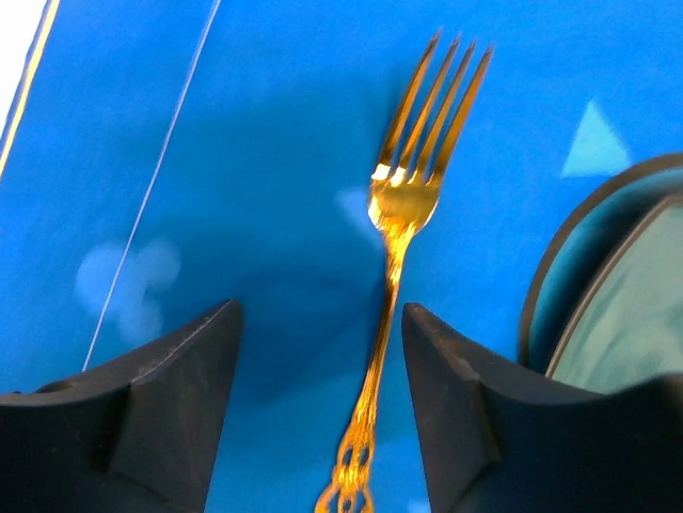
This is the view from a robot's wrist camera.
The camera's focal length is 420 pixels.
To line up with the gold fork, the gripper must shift right.
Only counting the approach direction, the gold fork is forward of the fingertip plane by 3.4 cm.
